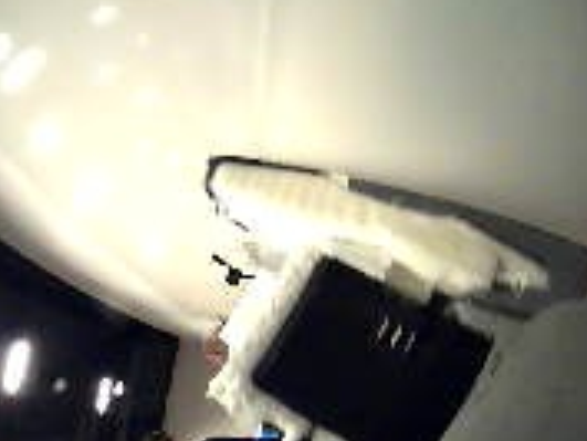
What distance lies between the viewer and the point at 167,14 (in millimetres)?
369

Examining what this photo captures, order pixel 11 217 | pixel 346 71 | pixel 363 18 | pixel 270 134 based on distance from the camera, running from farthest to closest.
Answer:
pixel 11 217 → pixel 270 134 → pixel 346 71 → pixel 363 18

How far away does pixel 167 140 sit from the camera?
65.4 centimetres

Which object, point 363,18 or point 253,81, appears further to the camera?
point 253,81

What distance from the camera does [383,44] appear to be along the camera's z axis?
17.38 inches

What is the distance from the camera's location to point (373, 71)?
49.4 cm

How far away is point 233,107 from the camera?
577 mm

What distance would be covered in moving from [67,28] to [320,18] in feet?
1.886

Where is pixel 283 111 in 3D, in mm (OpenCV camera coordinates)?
(-16, -267, 589)

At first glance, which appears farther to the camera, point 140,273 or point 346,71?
point 140,273

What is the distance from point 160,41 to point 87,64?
22.6 centimetres

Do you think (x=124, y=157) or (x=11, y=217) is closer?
(x=124, y=157)

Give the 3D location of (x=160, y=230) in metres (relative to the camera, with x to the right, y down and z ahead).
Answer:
(-0.618, 0.050, 1.072)

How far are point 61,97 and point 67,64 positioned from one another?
13.4 centimetres

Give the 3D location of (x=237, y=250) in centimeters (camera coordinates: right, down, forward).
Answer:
(-26.9, 14.8, 120.1)

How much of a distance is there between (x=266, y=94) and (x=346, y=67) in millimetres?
189

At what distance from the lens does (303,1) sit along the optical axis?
14.84 inches

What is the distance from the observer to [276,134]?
648mm

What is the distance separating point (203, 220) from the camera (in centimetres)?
99.1

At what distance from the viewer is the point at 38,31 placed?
301 millimetres

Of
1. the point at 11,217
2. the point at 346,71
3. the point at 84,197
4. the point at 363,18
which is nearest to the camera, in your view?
the point at 363,18

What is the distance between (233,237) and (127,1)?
0.939 meters

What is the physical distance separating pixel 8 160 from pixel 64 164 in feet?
1.362
